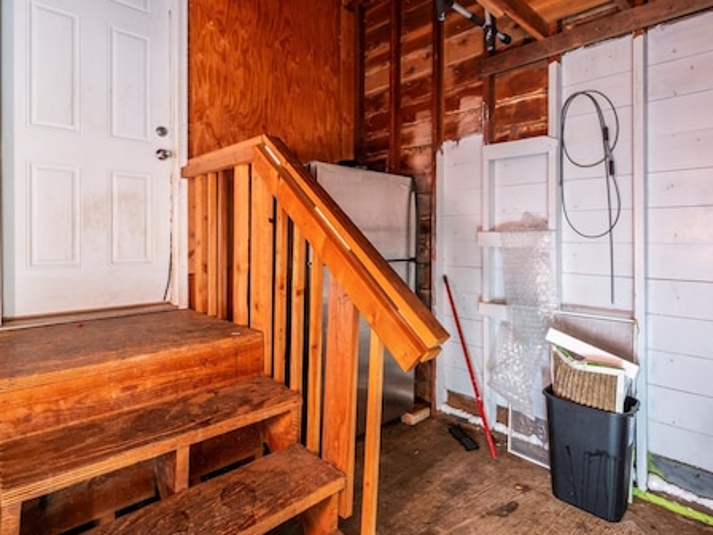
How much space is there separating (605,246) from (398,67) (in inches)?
76.9

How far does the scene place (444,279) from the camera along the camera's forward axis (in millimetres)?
2799

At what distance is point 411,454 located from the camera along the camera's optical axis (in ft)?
7.82

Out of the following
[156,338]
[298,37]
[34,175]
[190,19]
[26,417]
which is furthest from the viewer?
[298,37]

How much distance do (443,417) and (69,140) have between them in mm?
2757

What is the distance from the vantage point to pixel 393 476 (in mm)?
2166

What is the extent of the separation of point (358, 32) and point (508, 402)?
3.01 metres

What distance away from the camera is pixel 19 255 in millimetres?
2001

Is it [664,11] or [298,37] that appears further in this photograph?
[298,37]

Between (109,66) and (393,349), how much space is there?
7.24 feet

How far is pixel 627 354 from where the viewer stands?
1989mm

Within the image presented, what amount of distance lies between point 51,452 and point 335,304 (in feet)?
2.94

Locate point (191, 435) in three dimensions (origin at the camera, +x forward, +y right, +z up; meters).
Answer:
(1.29, -0.50, -0.51)

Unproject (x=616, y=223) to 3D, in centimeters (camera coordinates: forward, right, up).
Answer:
(204, 135, 23)

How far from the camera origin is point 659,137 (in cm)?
189

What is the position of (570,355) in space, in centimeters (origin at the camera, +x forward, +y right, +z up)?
(200, 106, -43)

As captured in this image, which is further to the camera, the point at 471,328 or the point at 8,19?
the point at 471,328

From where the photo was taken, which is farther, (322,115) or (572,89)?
(322,115)

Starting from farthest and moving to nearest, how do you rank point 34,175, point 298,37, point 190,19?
point 298,37, point 190,19, point 34,175

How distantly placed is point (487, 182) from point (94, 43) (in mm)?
2341

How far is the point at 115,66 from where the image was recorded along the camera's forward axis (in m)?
2.20

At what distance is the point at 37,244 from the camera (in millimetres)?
2041

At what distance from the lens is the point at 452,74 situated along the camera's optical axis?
269 cm
